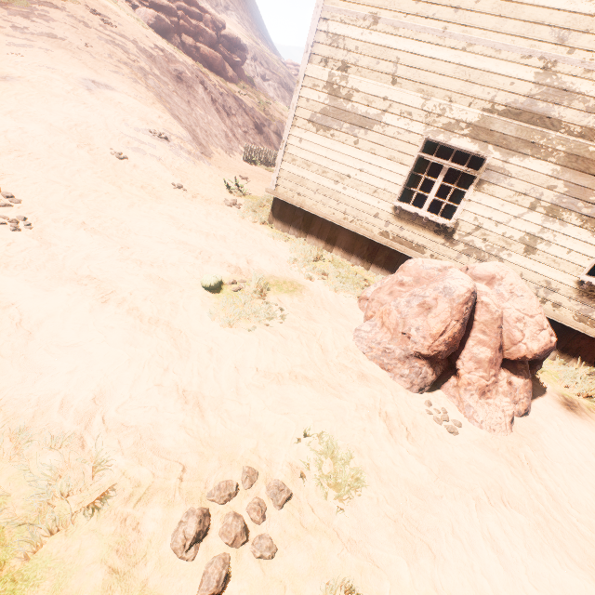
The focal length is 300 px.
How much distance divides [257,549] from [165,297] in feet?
11.1

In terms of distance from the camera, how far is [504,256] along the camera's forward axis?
21.2ft

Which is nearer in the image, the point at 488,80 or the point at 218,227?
the point at 488,80

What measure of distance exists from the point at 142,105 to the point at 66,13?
736cm

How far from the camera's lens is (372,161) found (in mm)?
7020

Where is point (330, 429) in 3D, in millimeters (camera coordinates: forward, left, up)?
(3330, -369, -1473)

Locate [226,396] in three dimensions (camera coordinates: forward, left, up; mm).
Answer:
(3277, 783, -1091)

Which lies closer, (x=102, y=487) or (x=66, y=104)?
(x=102, y=487)

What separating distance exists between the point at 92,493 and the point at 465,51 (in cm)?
847

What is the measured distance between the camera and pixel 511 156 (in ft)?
19.3

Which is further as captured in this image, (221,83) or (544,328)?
(221,83)

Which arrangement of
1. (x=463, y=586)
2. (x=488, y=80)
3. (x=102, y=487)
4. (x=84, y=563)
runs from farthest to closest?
(x=488, y=80) > (x=463, y=586) > (x=102, y=487) > (x=84, y=563)

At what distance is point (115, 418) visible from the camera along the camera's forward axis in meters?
2.70

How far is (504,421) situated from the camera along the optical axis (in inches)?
166

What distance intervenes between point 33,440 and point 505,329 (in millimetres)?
5755

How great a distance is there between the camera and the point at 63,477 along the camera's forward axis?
7.27 ft

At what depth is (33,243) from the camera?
15.1 ft

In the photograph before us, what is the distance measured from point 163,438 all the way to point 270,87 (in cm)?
5235

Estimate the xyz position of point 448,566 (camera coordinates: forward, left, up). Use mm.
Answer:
(2496, -1268, -2258)

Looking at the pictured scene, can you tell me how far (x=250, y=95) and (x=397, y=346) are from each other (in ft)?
106

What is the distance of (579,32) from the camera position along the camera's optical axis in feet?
16.4

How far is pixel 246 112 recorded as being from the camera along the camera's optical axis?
24.7 meters

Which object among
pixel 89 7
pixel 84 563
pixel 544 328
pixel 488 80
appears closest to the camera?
pixel 84 563
